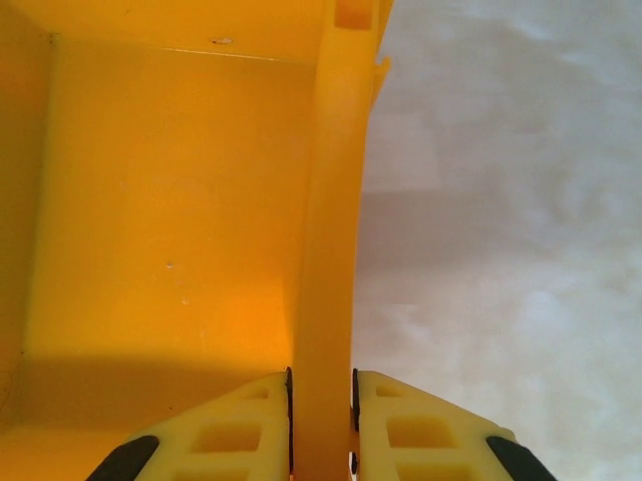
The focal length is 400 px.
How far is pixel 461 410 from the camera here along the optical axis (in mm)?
72

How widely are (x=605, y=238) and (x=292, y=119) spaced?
0.414ft

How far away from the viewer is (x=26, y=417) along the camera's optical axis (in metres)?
0.137

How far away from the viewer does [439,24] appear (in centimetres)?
14.7

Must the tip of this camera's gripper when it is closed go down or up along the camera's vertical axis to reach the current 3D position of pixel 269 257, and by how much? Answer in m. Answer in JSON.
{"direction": "up", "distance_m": 0.031}

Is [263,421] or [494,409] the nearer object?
[263,421]

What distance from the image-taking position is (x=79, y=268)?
14.6cm

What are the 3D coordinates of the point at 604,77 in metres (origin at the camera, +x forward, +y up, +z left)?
(0.148, 0.063, -0.107)

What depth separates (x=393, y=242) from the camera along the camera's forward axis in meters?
0.148

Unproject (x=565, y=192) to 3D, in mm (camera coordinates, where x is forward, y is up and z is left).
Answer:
(148, 20, -92)

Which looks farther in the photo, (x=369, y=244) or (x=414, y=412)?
(x=369, y=244)

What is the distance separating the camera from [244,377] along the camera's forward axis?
0.145 metres

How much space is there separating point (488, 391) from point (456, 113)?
4.15 inches

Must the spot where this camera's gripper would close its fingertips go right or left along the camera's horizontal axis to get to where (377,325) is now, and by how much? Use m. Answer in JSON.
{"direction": "right", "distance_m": 0.021}

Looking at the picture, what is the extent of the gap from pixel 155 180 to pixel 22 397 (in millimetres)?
92

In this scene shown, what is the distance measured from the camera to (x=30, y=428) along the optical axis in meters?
0.132

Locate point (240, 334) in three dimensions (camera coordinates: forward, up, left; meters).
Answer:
(0.145, -0.033, 0.030)

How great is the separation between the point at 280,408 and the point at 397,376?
0.086 m

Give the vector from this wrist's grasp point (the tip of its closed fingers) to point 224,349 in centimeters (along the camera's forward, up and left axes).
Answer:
(5.2, -0.3, 3.6)

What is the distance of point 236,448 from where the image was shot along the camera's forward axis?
7.0cm

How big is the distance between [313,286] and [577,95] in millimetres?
139

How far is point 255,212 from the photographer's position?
14.5 cm

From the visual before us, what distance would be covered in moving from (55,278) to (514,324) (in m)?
0.173

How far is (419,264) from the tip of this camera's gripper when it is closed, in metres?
0.071
